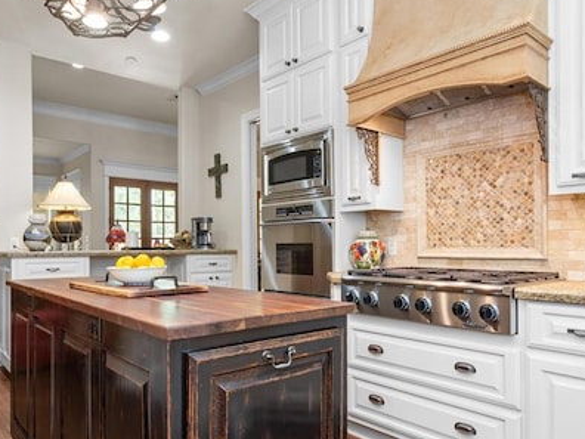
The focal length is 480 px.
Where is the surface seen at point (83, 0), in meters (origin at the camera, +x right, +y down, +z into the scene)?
(-1.05, -1.09, 2.42)

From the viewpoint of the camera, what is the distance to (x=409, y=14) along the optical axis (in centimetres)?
273

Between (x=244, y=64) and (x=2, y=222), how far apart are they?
106 inches

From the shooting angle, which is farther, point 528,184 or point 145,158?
point 145,158

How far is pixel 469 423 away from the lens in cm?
218

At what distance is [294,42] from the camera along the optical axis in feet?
11.3

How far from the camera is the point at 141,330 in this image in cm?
115

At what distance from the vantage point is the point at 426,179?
10.1 ft

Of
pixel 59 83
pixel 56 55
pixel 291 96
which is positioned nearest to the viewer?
pixel 291 96

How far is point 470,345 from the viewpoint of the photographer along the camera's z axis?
2195mm

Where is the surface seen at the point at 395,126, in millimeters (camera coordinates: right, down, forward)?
(636, -577, 3112)

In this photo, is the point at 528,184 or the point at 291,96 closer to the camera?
the point at 528,184

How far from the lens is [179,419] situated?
109cm

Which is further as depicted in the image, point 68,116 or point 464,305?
point 68,116

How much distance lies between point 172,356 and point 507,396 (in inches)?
62.9

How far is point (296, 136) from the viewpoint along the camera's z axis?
3.39 m

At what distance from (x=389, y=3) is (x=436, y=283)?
1628mm

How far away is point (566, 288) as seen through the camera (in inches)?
79.4

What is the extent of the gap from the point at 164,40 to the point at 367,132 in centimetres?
225

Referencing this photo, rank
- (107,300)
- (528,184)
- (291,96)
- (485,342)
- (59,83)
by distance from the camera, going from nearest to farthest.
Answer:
(107,300) → (485,342) → (528,184) → (291,96) → (59,83)

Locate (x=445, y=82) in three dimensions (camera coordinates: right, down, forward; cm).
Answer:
(73, -66, 243)

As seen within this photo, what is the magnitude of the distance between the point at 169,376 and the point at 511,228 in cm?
215

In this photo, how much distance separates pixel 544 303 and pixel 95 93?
6.21 metres
